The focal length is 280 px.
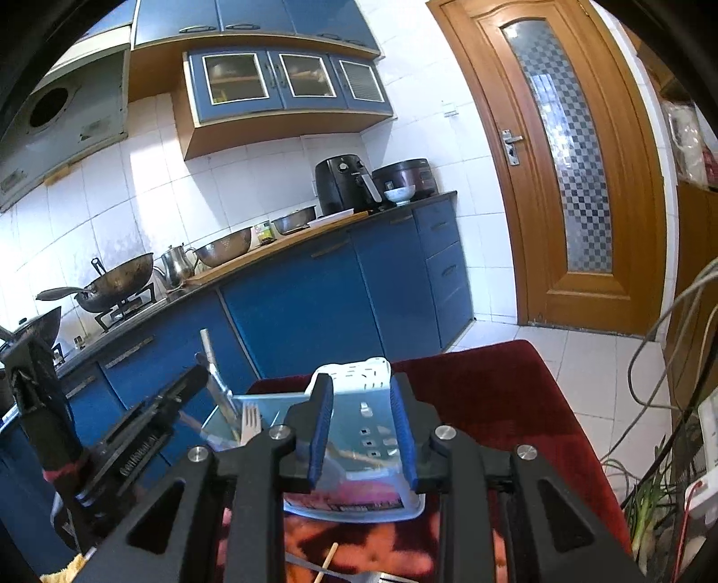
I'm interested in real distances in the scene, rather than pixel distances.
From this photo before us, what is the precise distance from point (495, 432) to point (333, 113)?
1379mm

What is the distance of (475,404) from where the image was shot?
33.9cm

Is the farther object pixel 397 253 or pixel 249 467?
pixel 397 253

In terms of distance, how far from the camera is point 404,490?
0.655 ft

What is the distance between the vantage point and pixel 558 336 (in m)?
1.19

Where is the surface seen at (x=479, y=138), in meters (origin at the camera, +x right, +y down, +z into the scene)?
(0.600, -0.867, 1.088)

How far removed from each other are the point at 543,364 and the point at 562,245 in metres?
1.07

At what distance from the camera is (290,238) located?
75.2 centimetres

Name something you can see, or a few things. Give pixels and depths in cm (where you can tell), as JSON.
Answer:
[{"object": "chopstick", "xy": [326, 561]}, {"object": "fork", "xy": [250, 425]}, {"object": "red cloth", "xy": [485, 394], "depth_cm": 34.9}, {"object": "holder", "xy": [355, 376], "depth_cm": 34.5}]

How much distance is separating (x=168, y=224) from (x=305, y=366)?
83.3 centimetres

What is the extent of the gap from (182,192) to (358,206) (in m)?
0.79

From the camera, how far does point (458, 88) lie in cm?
99.1

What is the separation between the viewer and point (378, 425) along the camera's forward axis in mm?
243

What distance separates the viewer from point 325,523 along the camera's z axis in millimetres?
231

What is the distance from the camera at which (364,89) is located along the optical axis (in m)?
1.14

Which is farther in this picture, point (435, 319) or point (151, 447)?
point (435, 319)

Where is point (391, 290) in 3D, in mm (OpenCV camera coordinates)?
(125, -83, 1081)

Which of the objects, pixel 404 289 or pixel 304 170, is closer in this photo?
pixel 404 289
